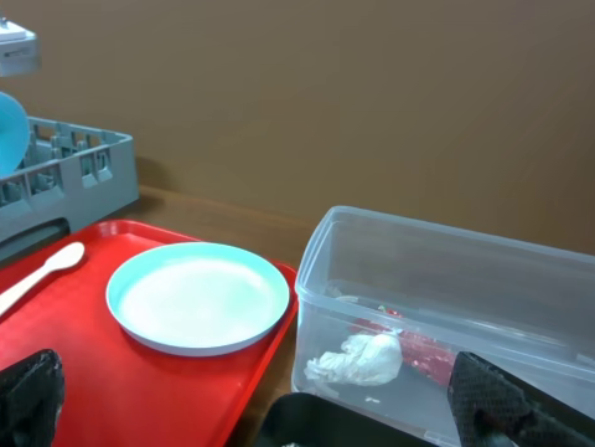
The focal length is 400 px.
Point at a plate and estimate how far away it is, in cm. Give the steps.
Pixel: (198, 293)
Endpoints: (107, 299), (288, 299)
Apparent size = 288 - 107 = 181 px
Real size ~ 17.8 cm
Depth = focal length * real size / apparent size = 400 * 17.8 / 181 = 39.3 cm
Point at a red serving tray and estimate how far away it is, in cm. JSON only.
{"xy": [149, 397], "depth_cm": 30.5}
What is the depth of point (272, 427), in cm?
26.0
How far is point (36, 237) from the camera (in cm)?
48.6
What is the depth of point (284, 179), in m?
0.619
